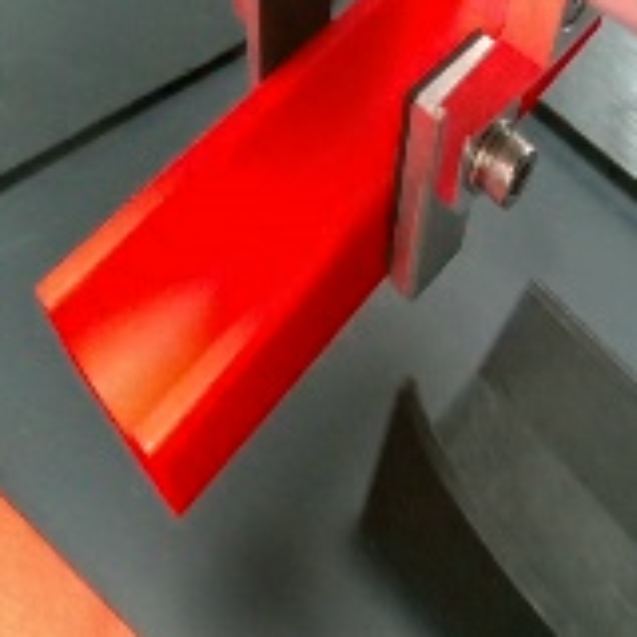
What's the range from the camera to the surface at column 173, row 177? Tell me briefly.
Answer: The surface at column 173, row 177 sits about 12.4 cm away.
Determine the distance from the surface at column 324, row 519 to the surface at column 21, row 177. Tell me briefly.
Answer: It's about 20.1 cm.
Say which is more distant from the camera: the surface at column 324, row 519 or the surface at column 21, row 177. Tell me briefly.
Answer: The surface at column 21, row 177 sits farther back.
When you look at this photo, can you tell me which of the two, the surface at column 248, row 181 or the surface at column 45, row 129, is positioned farther away from the camera that took it? Tell me briefly.
Answer: The surface at column 45, row 129 is deeper.
What distance is there between the surface at column 45, row 129 and the surface at column 248, row 181? Tell me briefly.
Answer: Just about 23.2 cm.
Tell me the distance between the surface at column 232, row 471 and the surface at column 352, row 284. Tell me briefly.
Answer: 14.3 cm or so.
Which one is closer to the lens, the surface at column 232, row 471 or the surface at column 352, row 284, in this image? Tell me briefly.
Answer: The surface at column 352, row 284 is closest.
